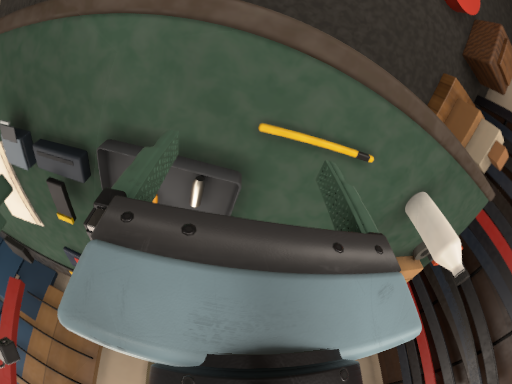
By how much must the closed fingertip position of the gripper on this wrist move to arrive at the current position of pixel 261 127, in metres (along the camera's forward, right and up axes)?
(0.118, 0.010, 0.060)

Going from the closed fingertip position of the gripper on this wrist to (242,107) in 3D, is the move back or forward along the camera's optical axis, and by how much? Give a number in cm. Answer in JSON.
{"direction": "forward", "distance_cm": 10.8}

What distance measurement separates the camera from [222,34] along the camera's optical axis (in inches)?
7.68

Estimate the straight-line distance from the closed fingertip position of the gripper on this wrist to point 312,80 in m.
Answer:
0.164

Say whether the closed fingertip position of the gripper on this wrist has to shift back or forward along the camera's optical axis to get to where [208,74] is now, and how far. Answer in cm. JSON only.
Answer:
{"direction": "forward", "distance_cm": 7.7}

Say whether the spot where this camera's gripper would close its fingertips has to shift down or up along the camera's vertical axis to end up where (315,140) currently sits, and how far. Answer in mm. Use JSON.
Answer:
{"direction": "up", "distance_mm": 47}

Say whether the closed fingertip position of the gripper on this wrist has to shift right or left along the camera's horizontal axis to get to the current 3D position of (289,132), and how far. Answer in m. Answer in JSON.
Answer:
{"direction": "right", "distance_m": 0.049}

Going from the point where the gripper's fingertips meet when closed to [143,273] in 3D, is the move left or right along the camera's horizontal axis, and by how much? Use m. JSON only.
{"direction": "left", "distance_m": 0.025}

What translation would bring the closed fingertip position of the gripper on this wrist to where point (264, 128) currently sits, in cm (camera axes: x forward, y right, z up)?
(11.9, 1.4, 5.9)

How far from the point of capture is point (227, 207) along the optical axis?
36.8 cm

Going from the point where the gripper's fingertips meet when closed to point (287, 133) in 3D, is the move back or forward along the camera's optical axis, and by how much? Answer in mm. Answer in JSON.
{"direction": "forward", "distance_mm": 124}

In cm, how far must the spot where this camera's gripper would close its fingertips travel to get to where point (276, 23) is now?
17.5

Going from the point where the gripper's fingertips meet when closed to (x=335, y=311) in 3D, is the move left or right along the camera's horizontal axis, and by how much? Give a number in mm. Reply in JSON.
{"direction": "right", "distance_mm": 24}

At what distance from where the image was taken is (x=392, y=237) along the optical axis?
0.466m

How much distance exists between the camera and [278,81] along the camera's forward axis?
0.237 metres

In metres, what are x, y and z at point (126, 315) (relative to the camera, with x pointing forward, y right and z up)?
(0.034, -0.029, -0.028)

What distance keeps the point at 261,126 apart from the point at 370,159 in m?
0.187

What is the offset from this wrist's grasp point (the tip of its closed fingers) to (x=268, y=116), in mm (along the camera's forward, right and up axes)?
(118, 20, 76)
